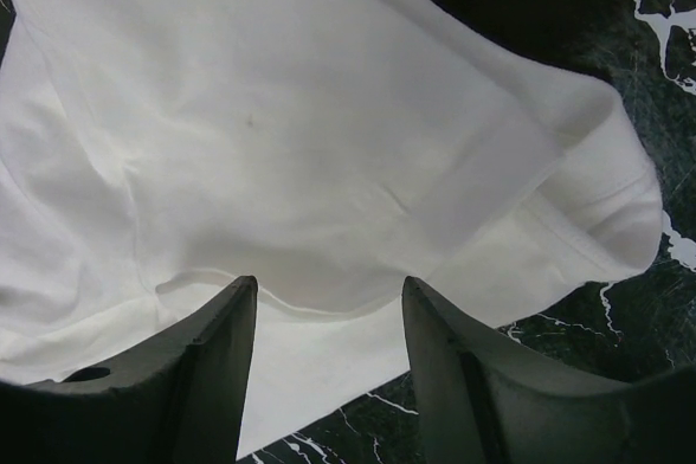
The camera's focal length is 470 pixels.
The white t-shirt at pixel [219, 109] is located 84 mm from the end effector's fingertips.
